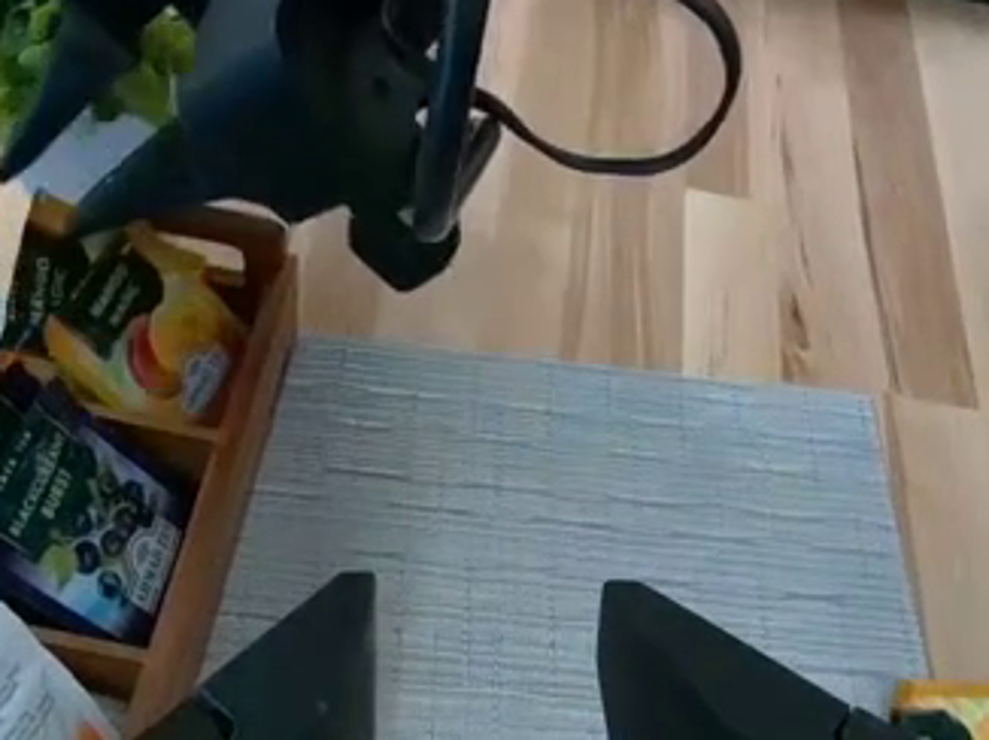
Q: Find: distance between gripper tips and the shallow wooden tray located at [238, 423]. I need it in centimetres. Tell me briefly.
A: approx 23.4 centimetres
